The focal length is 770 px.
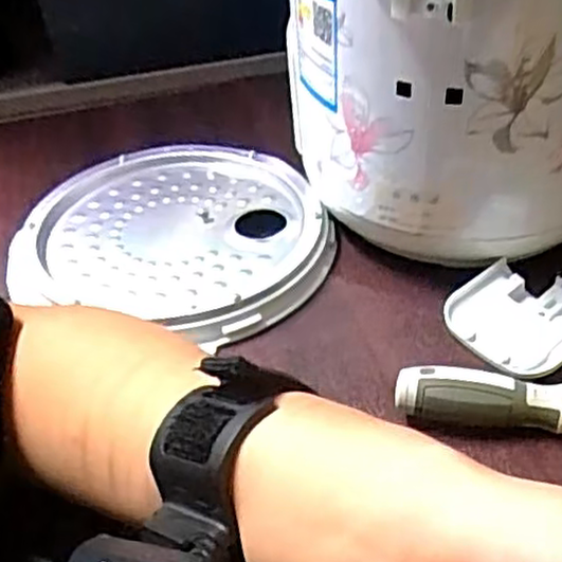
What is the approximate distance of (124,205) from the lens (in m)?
0.534

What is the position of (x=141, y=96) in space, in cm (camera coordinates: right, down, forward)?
(-11.5, -15.1, 69.8)

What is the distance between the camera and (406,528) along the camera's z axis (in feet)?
0.568

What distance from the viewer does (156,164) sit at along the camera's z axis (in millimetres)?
564

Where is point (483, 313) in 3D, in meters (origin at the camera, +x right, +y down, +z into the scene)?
(0.114, 0.018, 0.427)

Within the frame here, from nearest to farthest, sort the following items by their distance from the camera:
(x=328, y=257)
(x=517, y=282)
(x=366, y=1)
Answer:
(x=366, y=1) < (x=517, y=282) < (x=328, y=257)

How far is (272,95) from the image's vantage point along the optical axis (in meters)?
0.704

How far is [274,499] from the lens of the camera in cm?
20.5

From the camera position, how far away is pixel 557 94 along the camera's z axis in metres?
0.383

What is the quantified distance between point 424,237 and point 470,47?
4.35 inches

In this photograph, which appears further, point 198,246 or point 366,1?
point 198,246

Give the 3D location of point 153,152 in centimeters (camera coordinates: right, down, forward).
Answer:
(-8.7, -8.6, 57.1)

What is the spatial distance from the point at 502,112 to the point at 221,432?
24.1 cm

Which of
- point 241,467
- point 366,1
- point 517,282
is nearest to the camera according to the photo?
point 241,467

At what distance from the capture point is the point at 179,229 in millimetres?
509

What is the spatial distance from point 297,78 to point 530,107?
0.474 ft

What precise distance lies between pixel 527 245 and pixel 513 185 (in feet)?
0.154

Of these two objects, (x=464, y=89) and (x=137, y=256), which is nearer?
(x=464, y=89)

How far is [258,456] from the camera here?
21.6 centimetres

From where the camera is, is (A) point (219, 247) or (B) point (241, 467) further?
(A) point (219, 247)

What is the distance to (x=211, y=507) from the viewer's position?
8.79 inches

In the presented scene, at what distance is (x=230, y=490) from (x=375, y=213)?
0.845 ft
